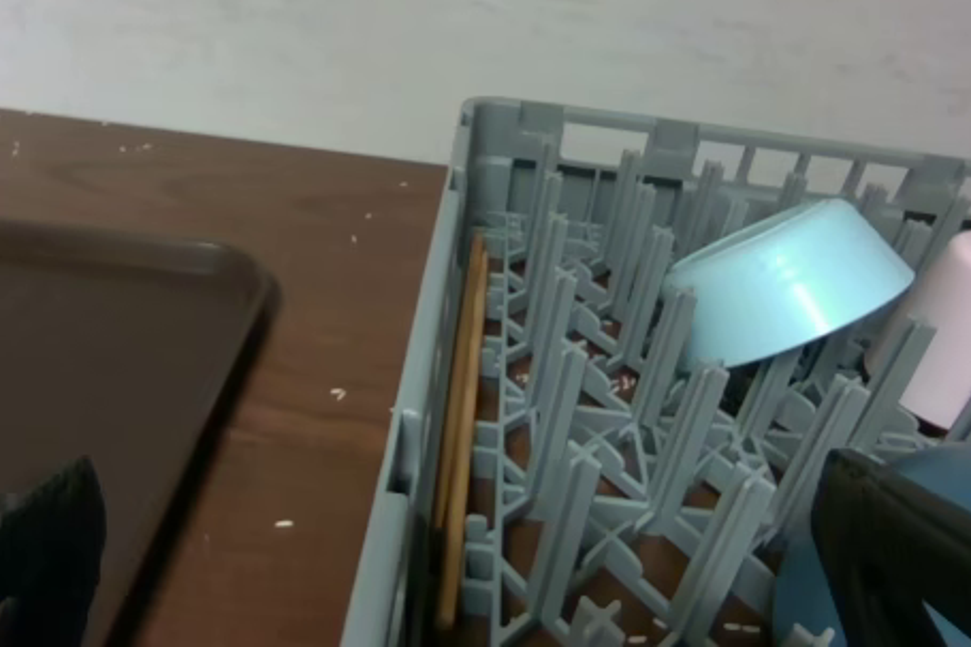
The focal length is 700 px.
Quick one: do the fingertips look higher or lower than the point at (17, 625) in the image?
Higher.
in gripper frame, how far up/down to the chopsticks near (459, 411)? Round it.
Down: 12 cm.
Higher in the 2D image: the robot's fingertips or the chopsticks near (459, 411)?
The chopsticks near (459, 411).
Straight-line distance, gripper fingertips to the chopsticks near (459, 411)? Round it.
Roughly 23 cm.
